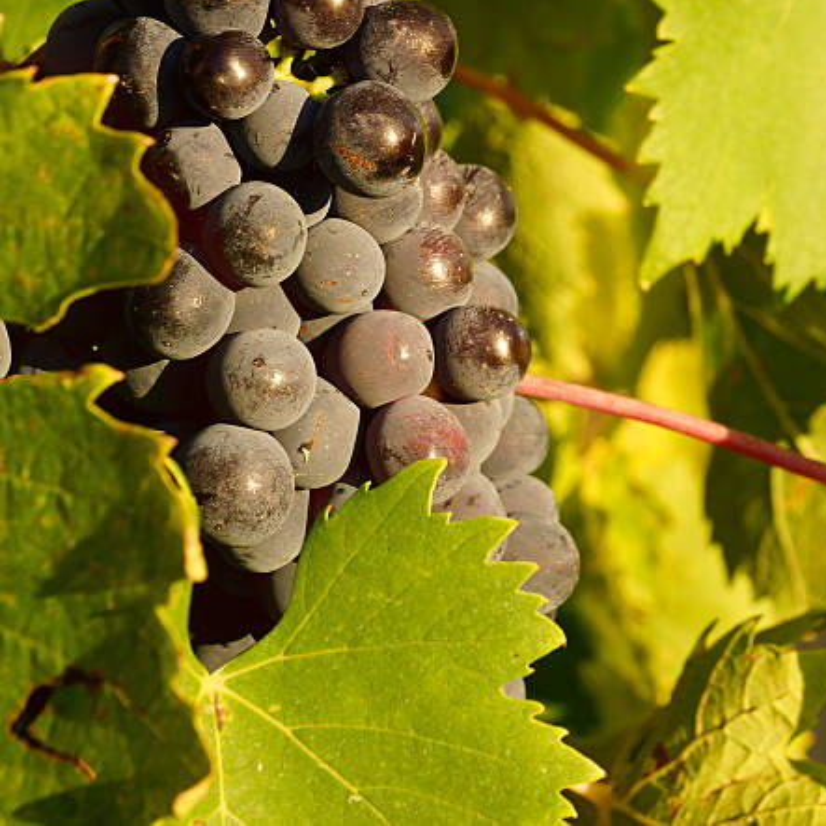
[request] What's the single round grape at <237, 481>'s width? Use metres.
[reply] 0.017 meters
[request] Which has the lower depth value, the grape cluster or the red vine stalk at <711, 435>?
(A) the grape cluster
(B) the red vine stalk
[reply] (A) the grape cluster
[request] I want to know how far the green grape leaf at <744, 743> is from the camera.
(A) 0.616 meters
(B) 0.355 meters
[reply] (B) 0.355 meters
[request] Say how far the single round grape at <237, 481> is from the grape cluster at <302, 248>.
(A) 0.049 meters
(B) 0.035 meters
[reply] (B) 0.035 meters
